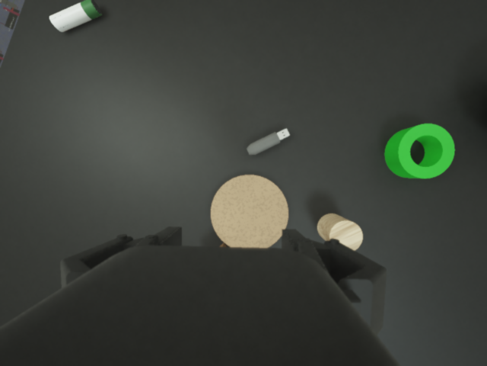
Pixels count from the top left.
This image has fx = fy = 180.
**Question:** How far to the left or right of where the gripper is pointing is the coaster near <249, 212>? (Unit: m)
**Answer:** Right: 0.013 meters.

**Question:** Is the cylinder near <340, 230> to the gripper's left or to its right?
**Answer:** Right.

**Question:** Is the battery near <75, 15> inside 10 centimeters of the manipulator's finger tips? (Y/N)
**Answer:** N.

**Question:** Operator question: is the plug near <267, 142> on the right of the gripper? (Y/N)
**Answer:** Y.

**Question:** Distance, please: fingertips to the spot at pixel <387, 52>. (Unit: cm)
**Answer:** 25.8 centimeters.

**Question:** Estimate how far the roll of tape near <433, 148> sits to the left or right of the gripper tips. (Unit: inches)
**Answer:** Right: 8.1 inches.

